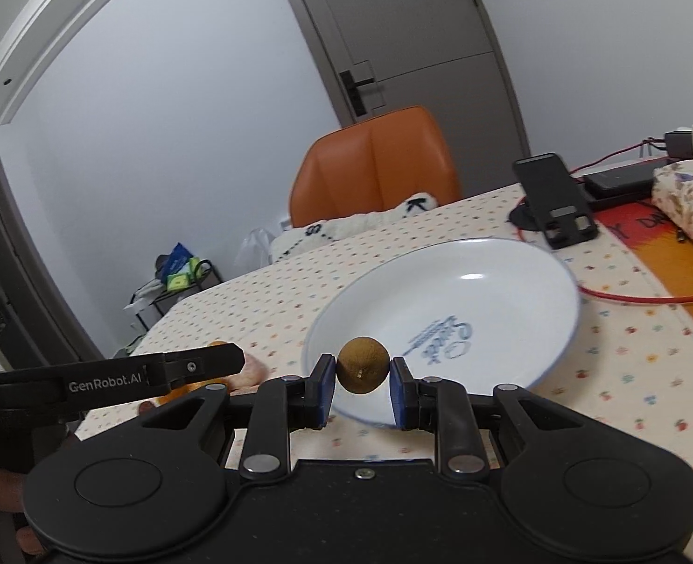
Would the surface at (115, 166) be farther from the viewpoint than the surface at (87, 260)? No.
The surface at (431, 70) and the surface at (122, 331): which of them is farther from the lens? The surface at (122, 331).
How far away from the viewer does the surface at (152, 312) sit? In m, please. About 2.16 m.
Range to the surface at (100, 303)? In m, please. About 2.30 m.
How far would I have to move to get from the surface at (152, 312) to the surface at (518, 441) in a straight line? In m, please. About 2.52 m.
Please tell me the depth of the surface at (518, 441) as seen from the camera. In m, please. About 0.06 m.
